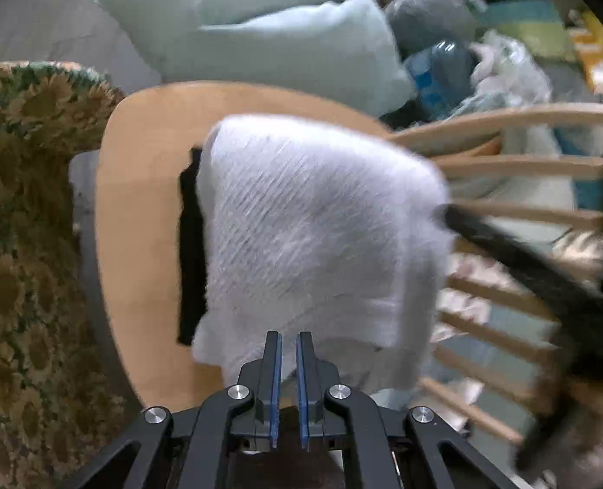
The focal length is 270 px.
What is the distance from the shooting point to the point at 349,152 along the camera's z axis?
127mm

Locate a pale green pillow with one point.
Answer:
(273,40)

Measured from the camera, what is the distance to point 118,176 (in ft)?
0.662

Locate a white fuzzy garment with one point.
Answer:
[313, 234]

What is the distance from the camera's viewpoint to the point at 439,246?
0.451ft

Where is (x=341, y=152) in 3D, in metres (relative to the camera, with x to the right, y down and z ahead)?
(0.020, -0.046, 0.126)

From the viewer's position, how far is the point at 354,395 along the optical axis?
7.1cm

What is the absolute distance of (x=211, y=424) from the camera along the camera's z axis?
0.056 meters

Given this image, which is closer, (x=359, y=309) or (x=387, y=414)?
(x=387, y=414)

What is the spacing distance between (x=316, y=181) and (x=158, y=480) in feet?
0.422

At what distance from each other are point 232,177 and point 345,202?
0.056 meters

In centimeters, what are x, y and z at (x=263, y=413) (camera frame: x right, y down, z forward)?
(-1.1, 5.0, 6.7)

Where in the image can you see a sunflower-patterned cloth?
[1, 234]

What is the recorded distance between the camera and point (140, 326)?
0.227m

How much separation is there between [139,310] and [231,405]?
8.47 inches

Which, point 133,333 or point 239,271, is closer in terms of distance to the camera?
point 239,271

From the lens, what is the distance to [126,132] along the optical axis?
198 mm

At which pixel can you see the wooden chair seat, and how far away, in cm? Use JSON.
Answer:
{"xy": [139, 191], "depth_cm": 21.2}

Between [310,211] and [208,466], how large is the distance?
0.109 metres

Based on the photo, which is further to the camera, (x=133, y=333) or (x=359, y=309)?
(x=133, y=333)

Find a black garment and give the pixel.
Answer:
(191, 256)

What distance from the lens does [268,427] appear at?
0.062 metres
